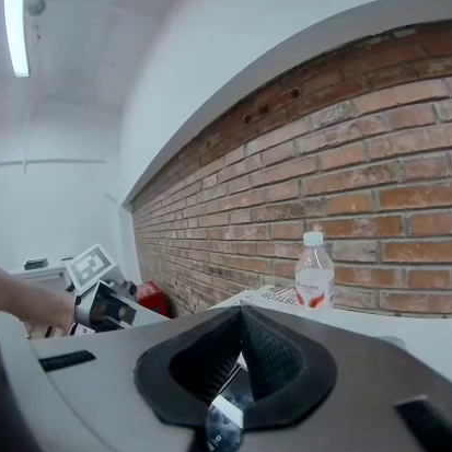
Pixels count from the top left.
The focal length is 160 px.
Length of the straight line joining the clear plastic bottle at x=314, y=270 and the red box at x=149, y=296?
about 128.8 cm
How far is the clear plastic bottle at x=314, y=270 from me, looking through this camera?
about 24.7 cm
